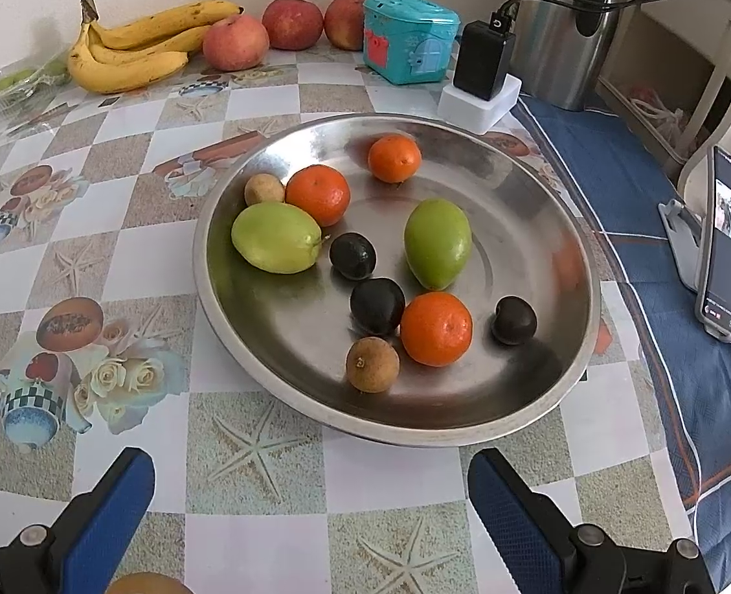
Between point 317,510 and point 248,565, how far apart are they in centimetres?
4.1

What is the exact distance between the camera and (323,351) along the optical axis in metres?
0.20

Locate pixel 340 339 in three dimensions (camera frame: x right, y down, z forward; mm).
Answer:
(-13, 22, 206)

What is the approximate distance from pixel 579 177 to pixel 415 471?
11.84 inches

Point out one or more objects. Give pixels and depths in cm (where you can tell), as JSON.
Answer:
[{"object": "teal box", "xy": [409, 38], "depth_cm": 32.1}, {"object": "phone", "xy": [728, 242]}]

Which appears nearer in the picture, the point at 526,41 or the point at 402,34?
the point at 402,34

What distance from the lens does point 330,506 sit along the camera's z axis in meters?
0.16

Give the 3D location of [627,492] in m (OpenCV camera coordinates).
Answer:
(0.157, 0.104, 0.172)

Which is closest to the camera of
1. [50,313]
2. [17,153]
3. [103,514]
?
[103,514]

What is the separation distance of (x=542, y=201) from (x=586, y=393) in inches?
5.03

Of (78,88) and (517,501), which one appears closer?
(517,501)

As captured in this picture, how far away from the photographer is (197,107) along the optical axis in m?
0.32

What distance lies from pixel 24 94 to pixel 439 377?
550mm

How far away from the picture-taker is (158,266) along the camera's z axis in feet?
0.73

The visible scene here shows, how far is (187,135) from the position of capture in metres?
0.30

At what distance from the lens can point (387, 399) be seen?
187 mm

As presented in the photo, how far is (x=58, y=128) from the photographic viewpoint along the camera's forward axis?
0.31 m

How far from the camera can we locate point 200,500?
0.499 ft
